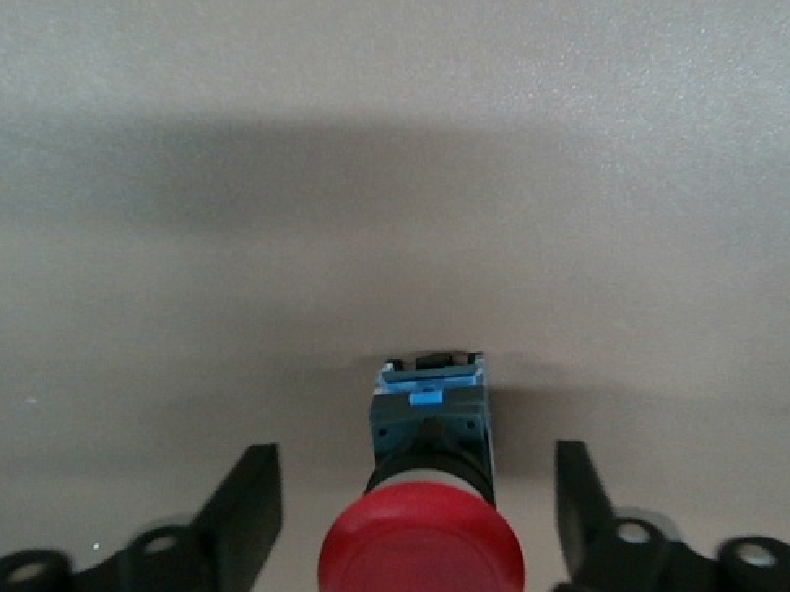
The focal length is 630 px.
Q1. How far is the red button at pixel (425, 565) displaced sideways from the gripper fingers (cm)?
A1. 0.4 cm right

Q2. Camera distance of the red button at pixel (425, 565) (cm)?
A2. 11.4 cm

